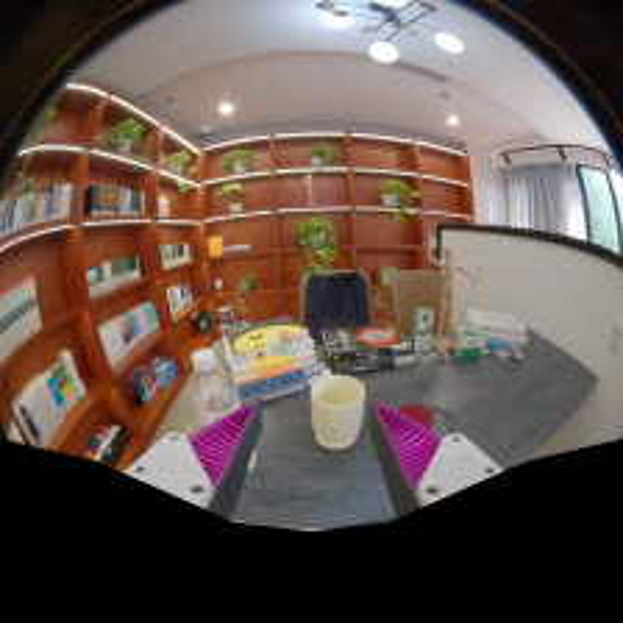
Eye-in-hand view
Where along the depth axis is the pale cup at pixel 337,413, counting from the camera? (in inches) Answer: The depth is 13.5 in.
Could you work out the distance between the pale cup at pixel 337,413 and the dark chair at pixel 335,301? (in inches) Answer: My estimate is 36.7 in.
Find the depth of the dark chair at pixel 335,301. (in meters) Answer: It's about 1.252 m away.
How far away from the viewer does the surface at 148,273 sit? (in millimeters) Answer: I'd say 1579 mm.
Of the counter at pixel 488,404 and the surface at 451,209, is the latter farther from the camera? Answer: Yes
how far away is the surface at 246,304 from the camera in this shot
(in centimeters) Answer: Estimated at 275.1 cm.
